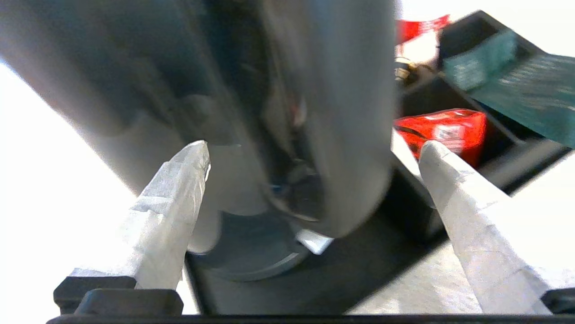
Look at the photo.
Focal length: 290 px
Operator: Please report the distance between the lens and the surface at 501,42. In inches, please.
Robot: It's roughly 8.9 inches from the lens.
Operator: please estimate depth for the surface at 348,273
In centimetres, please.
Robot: Close to 22.1 centimetres.
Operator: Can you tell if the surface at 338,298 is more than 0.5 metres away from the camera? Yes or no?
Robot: no
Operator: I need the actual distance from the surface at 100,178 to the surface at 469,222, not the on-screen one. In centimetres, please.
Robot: I'd say 39.6 centimetres.
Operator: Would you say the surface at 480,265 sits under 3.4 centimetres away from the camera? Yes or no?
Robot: no
